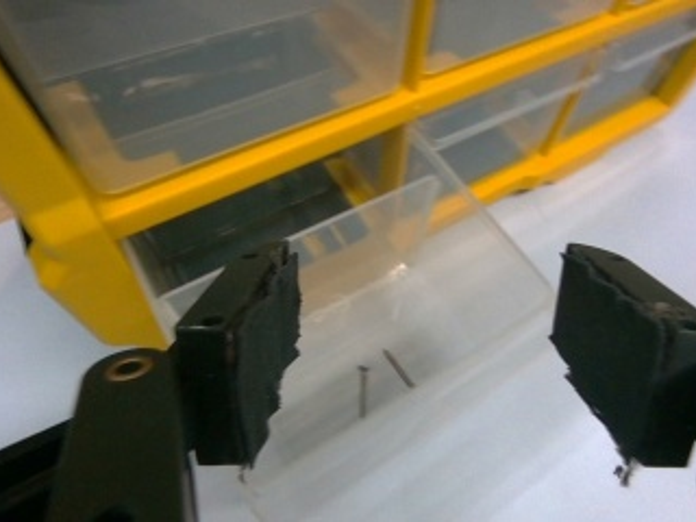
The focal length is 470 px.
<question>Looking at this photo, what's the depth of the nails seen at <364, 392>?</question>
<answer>I'd estimate 24.2 centimeters.</answer>
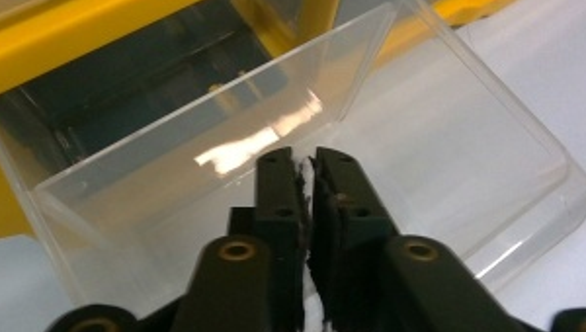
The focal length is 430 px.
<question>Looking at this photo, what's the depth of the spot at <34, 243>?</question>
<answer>I'd estimate 18.4 centimeters.</answer>
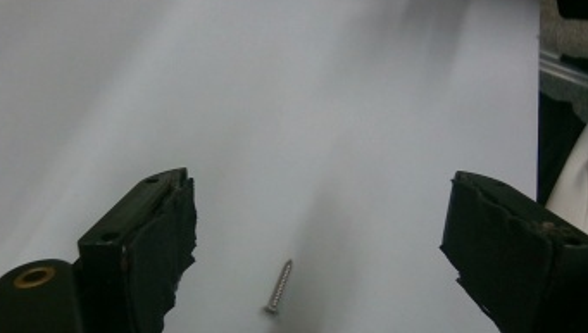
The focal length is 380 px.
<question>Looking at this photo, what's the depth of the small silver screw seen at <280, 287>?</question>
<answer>I'd estimate 16.2 centimeters.</answer>
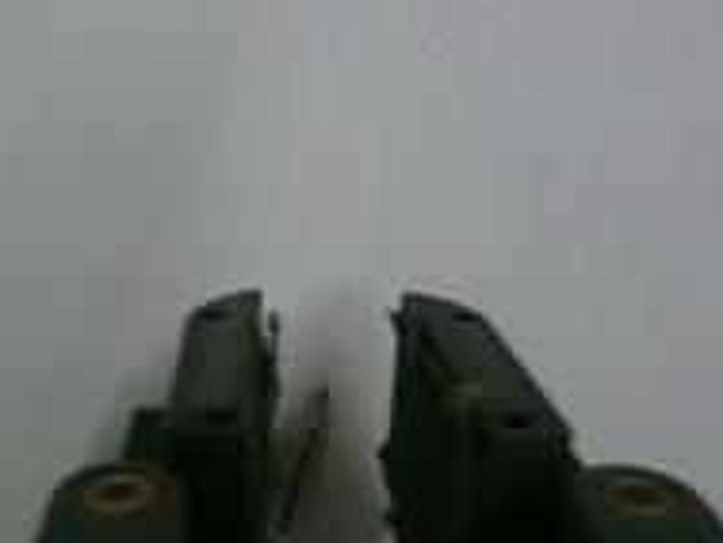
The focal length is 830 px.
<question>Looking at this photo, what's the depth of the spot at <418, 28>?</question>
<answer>I'd estimate 14.9 centimeters.</answer>
